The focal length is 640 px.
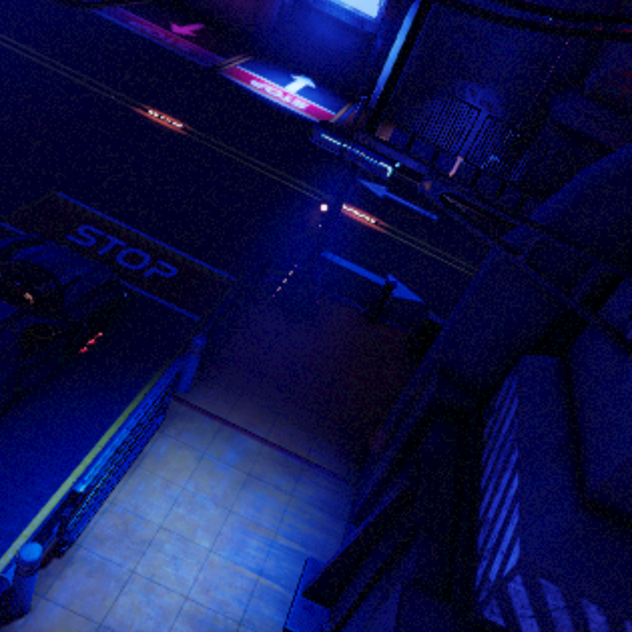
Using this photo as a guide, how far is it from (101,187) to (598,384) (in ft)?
39.4

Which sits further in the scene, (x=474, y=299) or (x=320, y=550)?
(x=320, y=550)

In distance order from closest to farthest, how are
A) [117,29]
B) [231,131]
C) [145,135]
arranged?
[145,135] → [231,131] → [117,29]

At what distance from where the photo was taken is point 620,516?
16.5 feet

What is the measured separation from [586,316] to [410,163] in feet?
6.44

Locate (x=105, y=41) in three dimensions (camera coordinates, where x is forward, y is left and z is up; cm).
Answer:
(2186, 702, 925)

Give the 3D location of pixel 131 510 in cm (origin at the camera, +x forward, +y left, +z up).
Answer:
(835, 234, -250)

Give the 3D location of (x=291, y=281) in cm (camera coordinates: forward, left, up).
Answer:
(1290, 45, 68)

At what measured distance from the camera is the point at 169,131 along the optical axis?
18177 millimetres

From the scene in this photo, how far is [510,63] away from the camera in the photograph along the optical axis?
24.1 m

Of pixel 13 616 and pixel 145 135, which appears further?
pixel 145 135

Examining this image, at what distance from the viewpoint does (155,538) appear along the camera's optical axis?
8166 millimetres

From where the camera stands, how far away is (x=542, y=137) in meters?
22.6

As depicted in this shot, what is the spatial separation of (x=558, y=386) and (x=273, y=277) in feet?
27.2

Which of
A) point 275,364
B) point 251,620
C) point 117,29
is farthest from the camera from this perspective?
point 117,29

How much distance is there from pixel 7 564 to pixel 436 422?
5222mm

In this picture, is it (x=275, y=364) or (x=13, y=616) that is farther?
(x=275, y=364)

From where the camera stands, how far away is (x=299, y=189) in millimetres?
18391

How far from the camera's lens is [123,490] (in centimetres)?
854

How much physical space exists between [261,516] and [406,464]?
2.23m

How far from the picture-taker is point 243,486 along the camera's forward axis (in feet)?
30.4

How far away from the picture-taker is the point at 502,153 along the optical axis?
78.6 feet

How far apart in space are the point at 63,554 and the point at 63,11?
20.9 m
